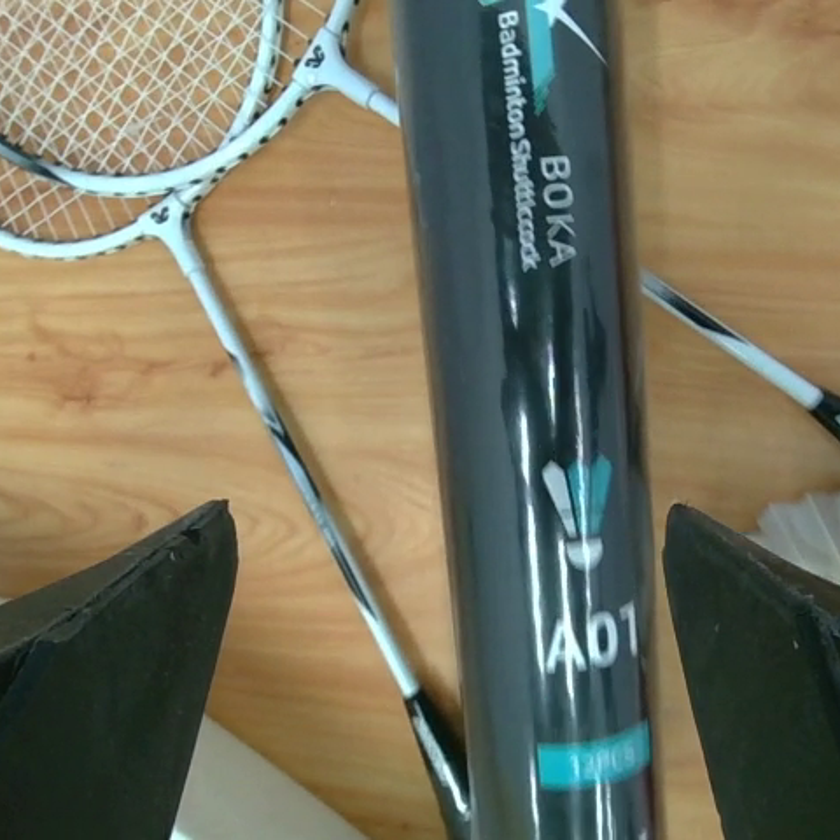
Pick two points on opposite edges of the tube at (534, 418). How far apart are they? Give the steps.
Physical span ≈ 6.0 cm
Endpoints: (434, 427), (642, 410)
Span in the image = sqrt((642 - 434)^2 + (427 - 410)^2) = 209 px
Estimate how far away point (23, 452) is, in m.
0.335
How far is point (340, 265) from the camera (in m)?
0.291
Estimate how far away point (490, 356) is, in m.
0.206
